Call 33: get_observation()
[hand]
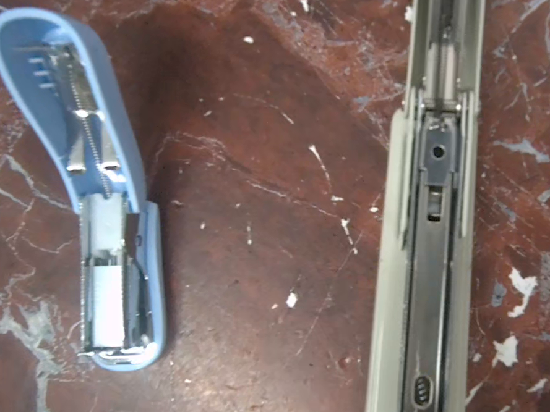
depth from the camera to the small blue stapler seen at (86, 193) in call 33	170 mm.
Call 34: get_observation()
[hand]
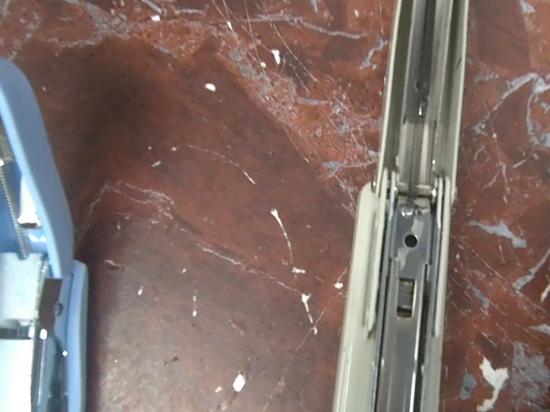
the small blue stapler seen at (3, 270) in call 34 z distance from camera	147 mm.
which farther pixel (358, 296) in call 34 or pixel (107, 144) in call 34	Pixel (107, 144) in call 34.
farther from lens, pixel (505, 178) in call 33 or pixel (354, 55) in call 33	Pixel (354, 55) in call 33.
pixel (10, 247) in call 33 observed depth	195 mm.
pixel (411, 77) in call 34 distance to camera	130 mm.
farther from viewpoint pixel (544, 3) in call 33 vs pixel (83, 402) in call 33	Pixel (83, 402) in call 33.
